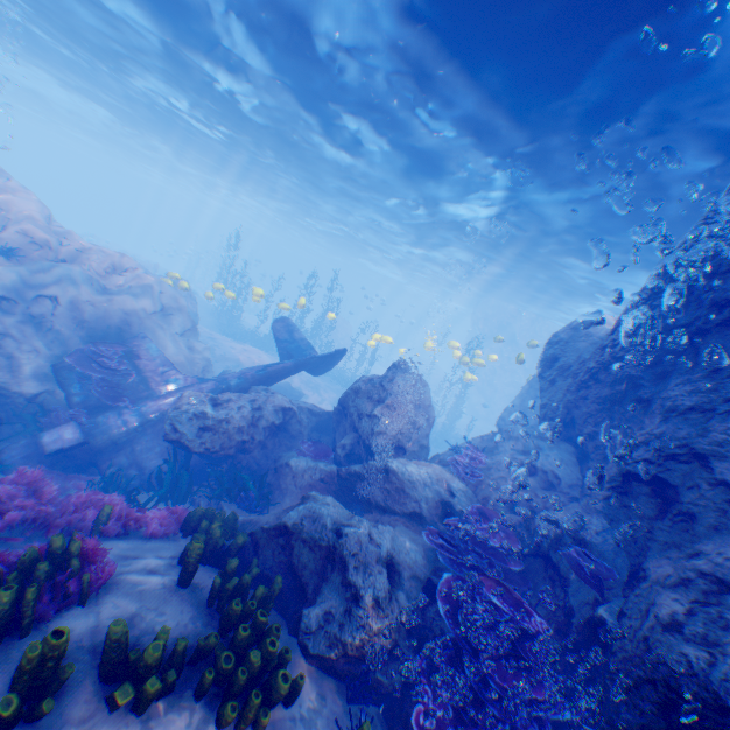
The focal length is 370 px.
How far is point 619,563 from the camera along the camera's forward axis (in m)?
5.69

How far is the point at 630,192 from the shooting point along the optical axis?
1204 centimetres

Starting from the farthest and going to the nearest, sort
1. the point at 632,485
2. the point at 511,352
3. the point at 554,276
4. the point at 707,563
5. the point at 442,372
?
the point at 442,372 → the point at 511,352 → the point at 554,276 → the point at 632,485 → the point at 707,563

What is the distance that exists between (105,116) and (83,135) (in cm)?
2270

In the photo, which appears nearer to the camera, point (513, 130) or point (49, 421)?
point (49, 421)

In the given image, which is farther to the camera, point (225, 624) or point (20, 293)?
point (20, 293)

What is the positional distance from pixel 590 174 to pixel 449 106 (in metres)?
4.97

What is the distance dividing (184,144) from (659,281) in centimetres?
3436

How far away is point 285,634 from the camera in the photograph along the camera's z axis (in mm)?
5261

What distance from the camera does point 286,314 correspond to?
228 ft

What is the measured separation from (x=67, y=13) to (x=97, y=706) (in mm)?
24362

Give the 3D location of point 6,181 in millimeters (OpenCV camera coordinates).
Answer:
(-13131, -6719, 13567)

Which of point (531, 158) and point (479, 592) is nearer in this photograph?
point (479, 592)

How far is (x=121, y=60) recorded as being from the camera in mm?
18420

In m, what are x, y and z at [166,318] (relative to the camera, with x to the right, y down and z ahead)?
(-7.37, -1.70, 13.77)

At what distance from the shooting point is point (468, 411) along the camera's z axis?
135ft

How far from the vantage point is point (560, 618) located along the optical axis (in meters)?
5.55

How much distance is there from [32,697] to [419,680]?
4.29 metres

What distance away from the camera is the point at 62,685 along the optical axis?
3.32 metres

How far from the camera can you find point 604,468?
7.38 meters

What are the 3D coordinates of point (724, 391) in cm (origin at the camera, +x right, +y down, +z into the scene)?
(523, 38, 546)

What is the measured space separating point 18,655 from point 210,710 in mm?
1911

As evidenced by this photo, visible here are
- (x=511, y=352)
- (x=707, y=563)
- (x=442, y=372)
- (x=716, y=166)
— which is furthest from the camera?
(x=442, y=372)
